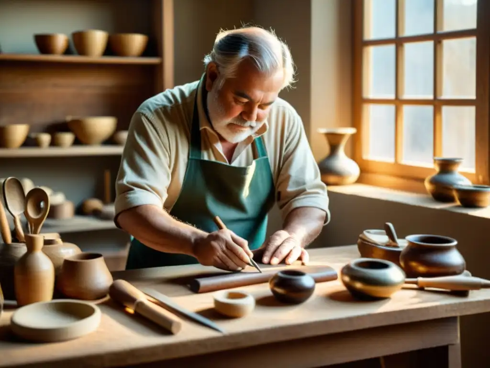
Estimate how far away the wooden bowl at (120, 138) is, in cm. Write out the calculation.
Edge pixels: (123, 130), (123, 146)
Real span across the line of sight ≈ 10.0 cm
Apparent span = 146 - 130 = 16 px
Focal length ≈ 630 px
Depth = focal length · real span / apparent span = 630 · 10.0 / 16 = 393.8 cm
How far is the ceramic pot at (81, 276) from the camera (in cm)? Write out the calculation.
Edge pixels: (58, 279), (112, 279)
Real span across the line of sight ≈ 15.0 cm
Apparent span = 112 - 58 = 54 px
Depth = focal length · real span / apparent span = 630 · 15.0 / 54 = 175.0 cm
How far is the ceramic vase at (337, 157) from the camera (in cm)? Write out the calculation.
Edge pixels: (339, 127), (339, 185)
Real span across the line of sight ≈ 32.0 cm
Apparent span = 185 - 127 = 58 px
Depth = focal length · real span / apparent span = 630 · 32.0 / 58 = 347.6 cm
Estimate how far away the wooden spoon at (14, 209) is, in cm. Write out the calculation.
Edge pixels: (11, 177), (20, 242)
Real span across the line of sight ≈ 19.6 cm
Apparent span = √((20 - 11)² + (242 - 177)²) = 66 px
Depth = focal length · real span / apparent span = 630 · 19.6 / 66 = 187.1 cm
